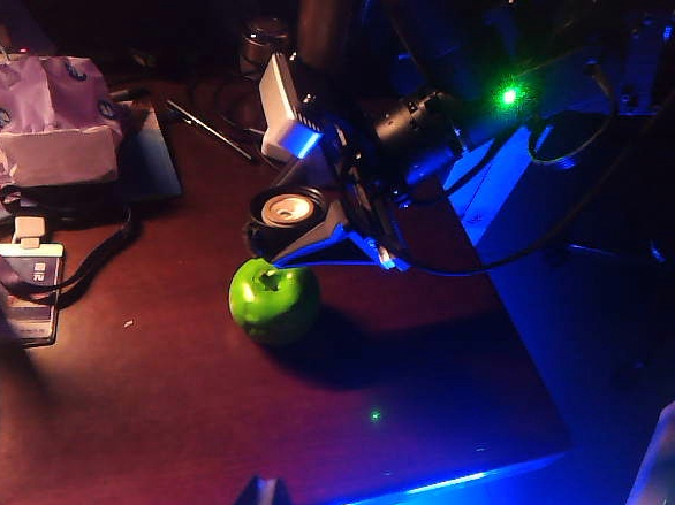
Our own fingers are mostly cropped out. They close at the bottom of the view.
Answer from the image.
how far do I still have to push forward to be even with the glossy round green apple
Options: 16.8 cm | 31.1 cm
31.1 cm

Distance from the jaw tips to the squat black thermos bottle cap along the approach axis?
Options: 14.9 cm | 30.7 cm
30.7 cm

